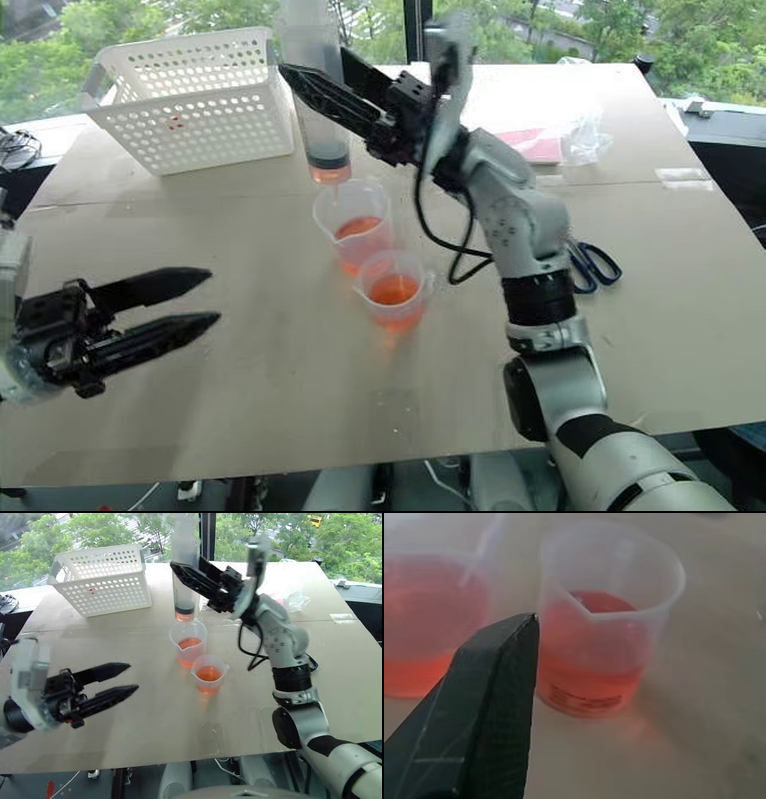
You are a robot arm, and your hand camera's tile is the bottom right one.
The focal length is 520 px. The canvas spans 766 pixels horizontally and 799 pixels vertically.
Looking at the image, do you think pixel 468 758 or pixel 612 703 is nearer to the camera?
pixel 468 758

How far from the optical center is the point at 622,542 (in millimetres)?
295

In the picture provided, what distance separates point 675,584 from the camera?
0.27 metres

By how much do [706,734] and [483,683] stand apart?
0.24 m

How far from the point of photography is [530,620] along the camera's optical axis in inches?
3.65

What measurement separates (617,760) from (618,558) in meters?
0.11

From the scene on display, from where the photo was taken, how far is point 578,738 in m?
0.29

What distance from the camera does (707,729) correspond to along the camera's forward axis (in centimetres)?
30.1

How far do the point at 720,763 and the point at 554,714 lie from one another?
0.09 meters

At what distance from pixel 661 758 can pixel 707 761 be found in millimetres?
25

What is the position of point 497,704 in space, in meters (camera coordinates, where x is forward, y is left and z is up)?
(0.072, 0.010, -0.006)

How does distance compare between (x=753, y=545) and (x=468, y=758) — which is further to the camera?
(x=753, y=545)

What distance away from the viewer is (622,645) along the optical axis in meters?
0.27

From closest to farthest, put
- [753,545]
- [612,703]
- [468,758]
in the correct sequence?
[468,758] < [612,703] < [753,545]

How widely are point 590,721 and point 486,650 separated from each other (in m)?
0.22

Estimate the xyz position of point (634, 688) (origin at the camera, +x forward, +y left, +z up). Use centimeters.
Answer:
(30.4, -3.5, -1.8)

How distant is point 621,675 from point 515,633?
8.00 inches

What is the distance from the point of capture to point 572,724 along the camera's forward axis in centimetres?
29.2

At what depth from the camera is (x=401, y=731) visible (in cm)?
6.9

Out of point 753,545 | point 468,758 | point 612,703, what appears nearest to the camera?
point 468,758

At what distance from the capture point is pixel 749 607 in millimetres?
378

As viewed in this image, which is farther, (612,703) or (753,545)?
(753,545)

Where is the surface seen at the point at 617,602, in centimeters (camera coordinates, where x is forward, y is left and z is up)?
(30.6, -2.6, 3.2)
